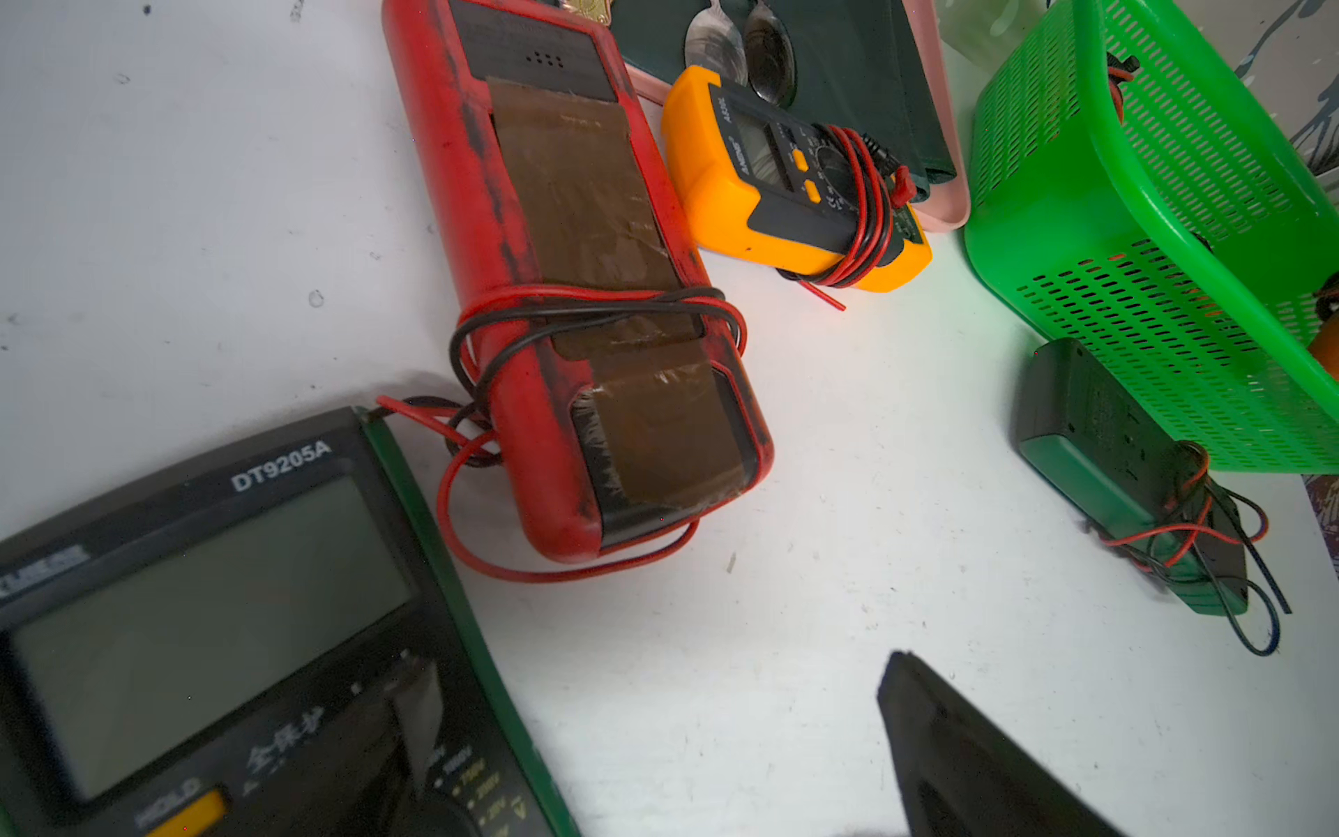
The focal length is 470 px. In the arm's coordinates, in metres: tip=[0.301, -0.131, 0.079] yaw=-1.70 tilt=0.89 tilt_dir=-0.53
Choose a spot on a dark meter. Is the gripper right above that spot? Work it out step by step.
Dark meter: at (253, 678)
Going straight down, the gripper lands at: (573, 640)
Offset right in the picture ~ -0.077 m
Offset up in the picture ~ -0.001 m
Picture right, in the arm's axes = (cos(yaw), sin(yaw)) = (cos(-1.70), sin(-1.70)) = (-0.129, -0.992)
Picture up, in the arm's axes = (-sin(yaw), cos(yaw)) = (0.992, -0.129)
Move = offset right * picture right + offset up * picture up = -0.077 * (-0.129, -0.992) + (-0.001) * (0.992, -0.129) = (0.009, 0.077) m
Target = tip + move = (0.301, -0.131) + (0.009, 0.077) = (0.310, -0.054) m
Distance to move = sqrt(0.009**2 + 0.077**2) = 0.078 m
Lined up (within 0.02 m)? 0.078 >= 0.02, so no
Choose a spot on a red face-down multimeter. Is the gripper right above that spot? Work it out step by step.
Red face-down multimeter: at (625, 416)
Going straight down, the gripper lands at: (573, 640)
Offset right in the picture ~ 0.000 m
Offset up in the picture ~ 0.059 m
Picture right, in the arm's axes = (cos(yaw), sin(yaw)) = (cos(-1.70), sin(-1.70)) = (-0.129, -0.992)
Picture up, in the arm's axes = (-sin(yaw), cos(yaw)) = (0.992, -0.129)
Move = offset right * picture right + offset up * picture up = 0.000 * (-0.129, -0.992) + 0.059 * (0.992, -0.129) = (0.059, -0.008) m
Target = tip + move = (0.301, -0.131) + (0.059, -0.008) = (0.360, -0.139) m
Distance to move = sqrt(0.059**2 + (-0.008)**2) = 0.060 m
Lined up (within 0.02 m)? 0.060 >= 0.02, so no
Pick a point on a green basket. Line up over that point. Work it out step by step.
Green basket: at (1099, 196)
Going straight down, the gripper lands at: (573, 640)
Offset right in the picture ~ 0.241 m
Offset up in the picture ~ 0.189 m
Picture right, in the arm's axes = (cos(yaw), sin(yaw)) = (cos(-1.70), sin(-1.70)) = (-0.129, -0.992)
Picture up, in the arm's axes = (-sin(yaw), cos(yaw)) = (0.992, -0.129)
Move = offset right * picture right + offset up * picture up = 0.241 * (-0.129, -0.992) + 0.189 * (0.992, -0.129) = (0.156, -0.263) m
Target = tip + move = (0.301, -0.131) + (0.156, -0.263) = (0.457, -0.394) m
Distance to move = sqrt(0.156**2 + (-0.263)**2) = 0.306 m
Lined up before the move (within 0.02 m)? 0.306 >= 0.02, so no
